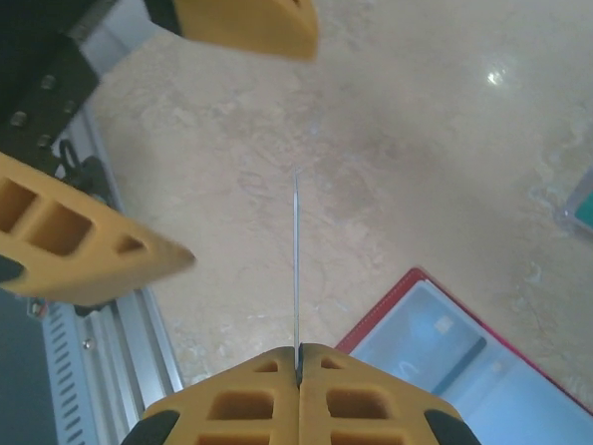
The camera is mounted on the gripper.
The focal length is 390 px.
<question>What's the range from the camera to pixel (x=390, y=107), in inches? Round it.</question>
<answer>14</answer>
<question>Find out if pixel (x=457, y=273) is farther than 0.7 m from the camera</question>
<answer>no</answer>
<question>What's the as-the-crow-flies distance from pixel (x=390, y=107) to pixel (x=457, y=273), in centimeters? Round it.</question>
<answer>16</answer>
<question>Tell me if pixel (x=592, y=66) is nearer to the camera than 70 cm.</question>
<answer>yes</answer>
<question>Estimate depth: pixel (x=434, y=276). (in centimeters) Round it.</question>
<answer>28</answer>
